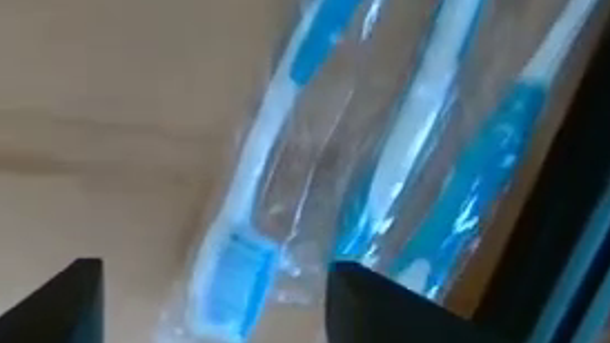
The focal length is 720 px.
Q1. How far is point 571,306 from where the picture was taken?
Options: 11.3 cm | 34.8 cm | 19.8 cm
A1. 19.8 cm

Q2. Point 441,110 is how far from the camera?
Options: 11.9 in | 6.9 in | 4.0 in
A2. 6.9 in

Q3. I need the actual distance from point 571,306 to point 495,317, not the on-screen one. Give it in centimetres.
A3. 1.9 cm

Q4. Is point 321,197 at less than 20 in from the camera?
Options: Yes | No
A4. Yes

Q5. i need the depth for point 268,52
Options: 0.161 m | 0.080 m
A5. 0.161 m

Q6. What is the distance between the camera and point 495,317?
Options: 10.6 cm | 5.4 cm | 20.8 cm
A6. 20.8 cm

